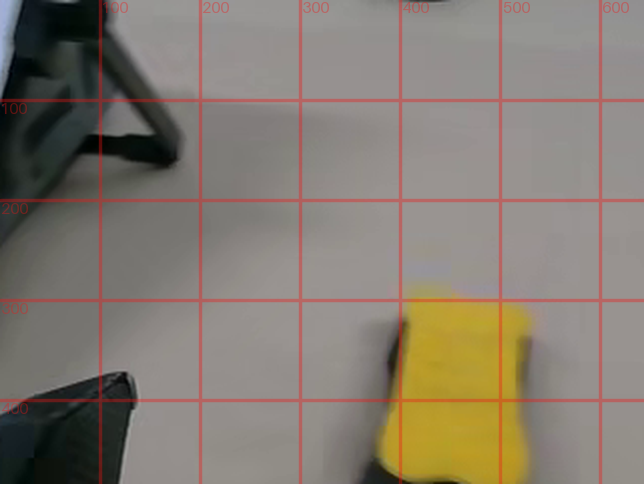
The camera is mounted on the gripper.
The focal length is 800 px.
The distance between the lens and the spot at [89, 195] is 287 millimeters.
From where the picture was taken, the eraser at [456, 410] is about 191 millimeters away.
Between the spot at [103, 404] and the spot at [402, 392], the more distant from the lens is the spot at [402, 392].
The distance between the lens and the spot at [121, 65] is 263 millimeters.
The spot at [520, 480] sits 175 millimeters from the camera.
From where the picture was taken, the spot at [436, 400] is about 193 millimeters away.
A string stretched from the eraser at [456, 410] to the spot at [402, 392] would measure 14 millimeters.
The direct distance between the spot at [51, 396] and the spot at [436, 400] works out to 125 millimeters.
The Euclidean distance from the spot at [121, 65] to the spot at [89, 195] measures 51 millimeters.
